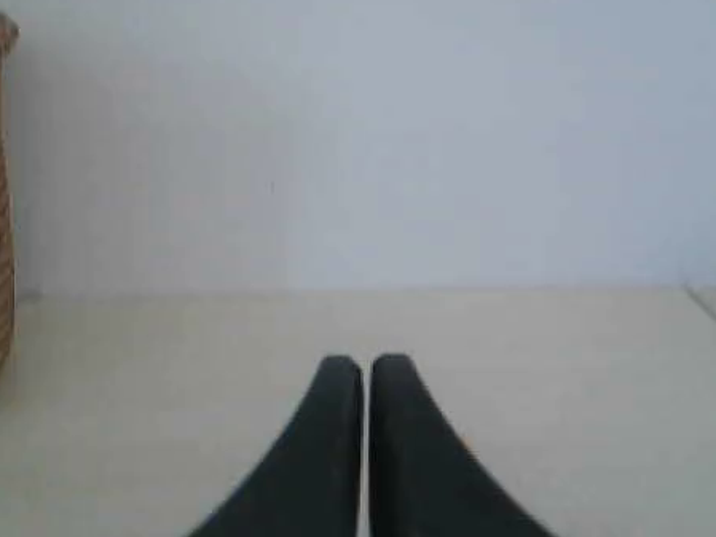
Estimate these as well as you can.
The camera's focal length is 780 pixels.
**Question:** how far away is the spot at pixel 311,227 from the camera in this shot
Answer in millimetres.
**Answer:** Approx. 690 mm.

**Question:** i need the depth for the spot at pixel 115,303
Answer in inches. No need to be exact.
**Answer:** Approx. 28 in.

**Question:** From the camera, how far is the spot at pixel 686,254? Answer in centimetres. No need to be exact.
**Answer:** Approx. 73 cm.

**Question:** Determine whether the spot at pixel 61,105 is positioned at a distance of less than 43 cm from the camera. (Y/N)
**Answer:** N.

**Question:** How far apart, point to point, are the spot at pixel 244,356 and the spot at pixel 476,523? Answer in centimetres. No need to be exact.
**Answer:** Approx. 55 cm.

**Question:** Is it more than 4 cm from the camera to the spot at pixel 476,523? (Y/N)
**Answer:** Y.

